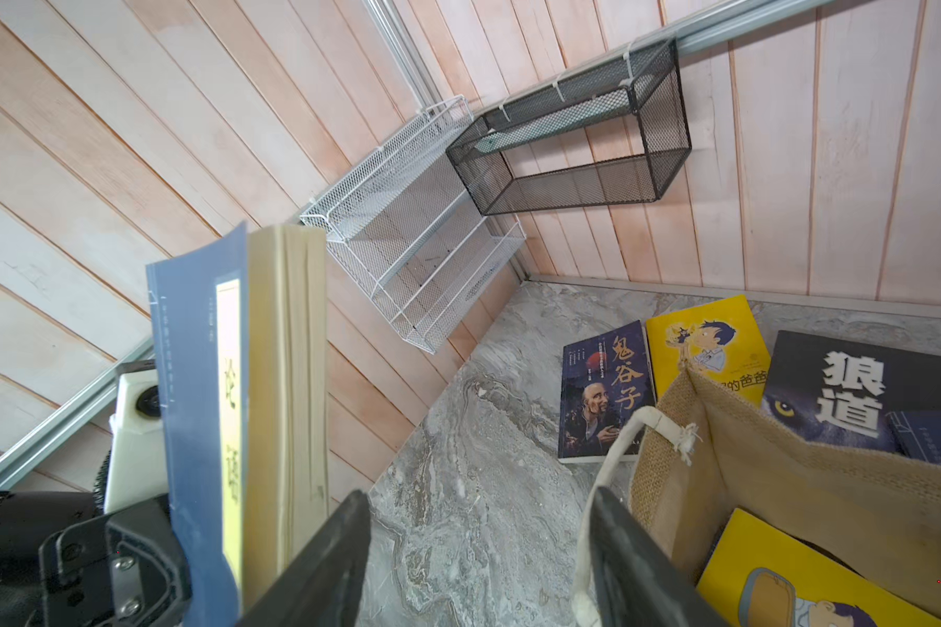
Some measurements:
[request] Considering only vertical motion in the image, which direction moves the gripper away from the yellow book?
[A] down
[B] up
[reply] [B] up
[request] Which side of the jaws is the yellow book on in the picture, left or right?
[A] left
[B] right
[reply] [B] right
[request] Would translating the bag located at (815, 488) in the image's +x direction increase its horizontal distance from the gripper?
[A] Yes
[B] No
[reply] [A] Yes
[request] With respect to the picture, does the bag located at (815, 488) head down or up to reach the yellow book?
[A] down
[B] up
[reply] [A] down
